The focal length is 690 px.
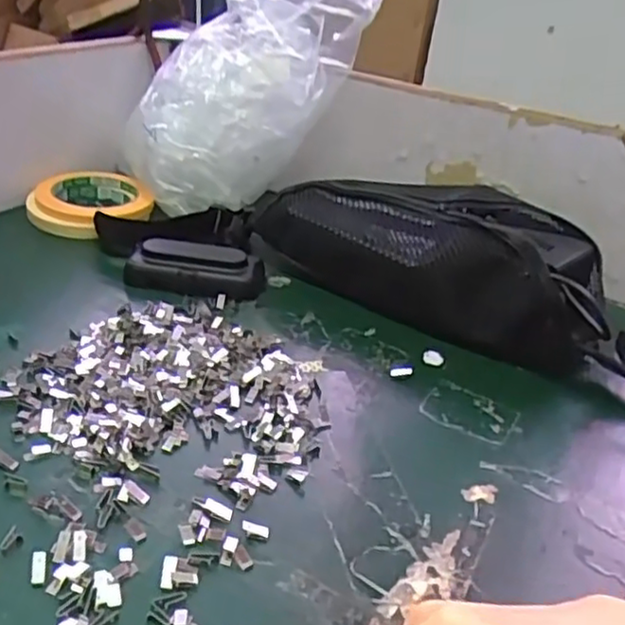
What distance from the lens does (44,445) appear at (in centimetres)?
36.5

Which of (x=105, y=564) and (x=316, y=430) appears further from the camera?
(x=316, y=430)

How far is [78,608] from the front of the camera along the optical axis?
11.10 inches

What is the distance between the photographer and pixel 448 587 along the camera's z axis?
1.054 feet

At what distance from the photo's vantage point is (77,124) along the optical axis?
0.650 m

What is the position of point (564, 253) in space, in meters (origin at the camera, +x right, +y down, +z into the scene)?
(0.174, -0.040, 0.489)

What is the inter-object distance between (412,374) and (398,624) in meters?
0.192

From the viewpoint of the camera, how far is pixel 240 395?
42.3 cm

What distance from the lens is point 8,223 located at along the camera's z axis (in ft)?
1.951

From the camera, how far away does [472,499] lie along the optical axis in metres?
0.375

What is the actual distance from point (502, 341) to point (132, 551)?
0.972 ft

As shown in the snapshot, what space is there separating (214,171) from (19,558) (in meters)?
0.389

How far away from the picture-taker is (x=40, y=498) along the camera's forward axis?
1.100 feet

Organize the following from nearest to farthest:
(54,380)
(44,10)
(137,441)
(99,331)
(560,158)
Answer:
(137,441) → (54,380) → (99,331) → (560,158) → (44,10)

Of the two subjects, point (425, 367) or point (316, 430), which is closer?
point (316, 430)

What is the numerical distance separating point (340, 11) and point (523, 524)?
1.599 feet

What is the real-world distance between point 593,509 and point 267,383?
7.82 inches

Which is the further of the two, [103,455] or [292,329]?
[292,329]

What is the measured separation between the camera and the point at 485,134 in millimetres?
594

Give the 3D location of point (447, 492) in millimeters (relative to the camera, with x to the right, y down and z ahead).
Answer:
(73, 99, 376)

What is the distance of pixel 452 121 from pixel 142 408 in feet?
1.220

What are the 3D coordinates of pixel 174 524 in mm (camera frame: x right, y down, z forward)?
(-68, 105, 331)

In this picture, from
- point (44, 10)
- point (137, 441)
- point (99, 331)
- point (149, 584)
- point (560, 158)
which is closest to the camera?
point (149, 584)
